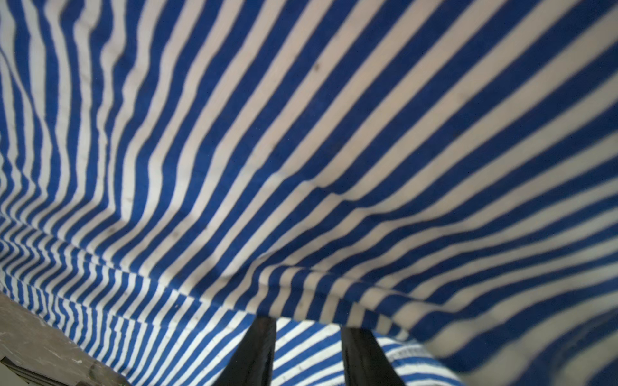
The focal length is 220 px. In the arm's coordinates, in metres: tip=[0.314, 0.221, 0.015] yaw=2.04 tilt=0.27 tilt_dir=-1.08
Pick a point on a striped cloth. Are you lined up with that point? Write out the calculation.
Striped cloth: pixel (324, 162)
Spot straight below the gripper: (309, 315)
Gap right in the picture ~ 0.002 m
Gap up in the picture ~ 0.061 m
Picture right, in the arm's axes = (cos(yaw), sin(yaw)) = (cos(2.04), sin(2.04)) = (-0.452, 0.892)
Picture up, in the arm's axes = (-sin(yaw), cos(yaw)) = (-0.892, -0.452)
Move = gap right * picture right + gap up * picture up = 0.002 * (-0.452, 0.892) + 0.061 * (-0.892, -0.452) = (-0.055, -0.026) m
Goal = tip + move = (0.314, 0.221) + (-0.055, -0.026) = (0.259, 0.195) m
Length of the move = sqrt((-0.055)**2 + (-0.026)**2) = 0.061 m
Lined up (within 0.02 m)? 0.061 >= 0.02, so no
